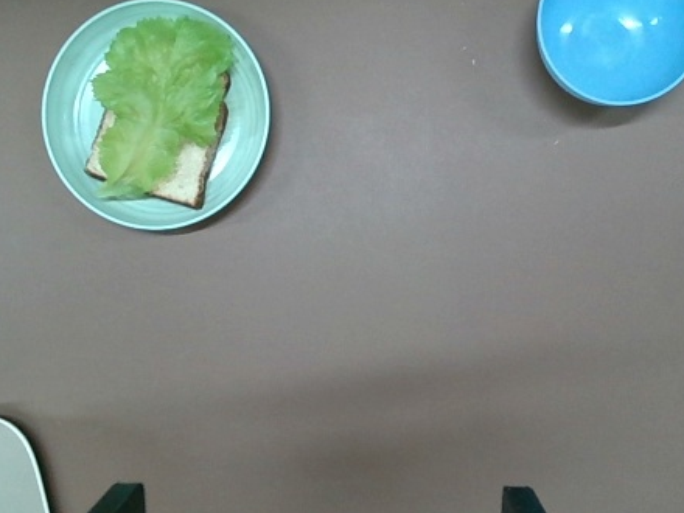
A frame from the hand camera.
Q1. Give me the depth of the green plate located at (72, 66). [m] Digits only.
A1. 0.54

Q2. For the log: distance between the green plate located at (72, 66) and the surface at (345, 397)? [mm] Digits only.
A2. 381

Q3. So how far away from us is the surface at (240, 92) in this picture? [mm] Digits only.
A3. 538

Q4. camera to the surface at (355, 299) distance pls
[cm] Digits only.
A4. 54

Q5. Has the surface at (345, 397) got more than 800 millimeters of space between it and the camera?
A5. Nope.

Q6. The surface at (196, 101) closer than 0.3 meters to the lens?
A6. Nope.

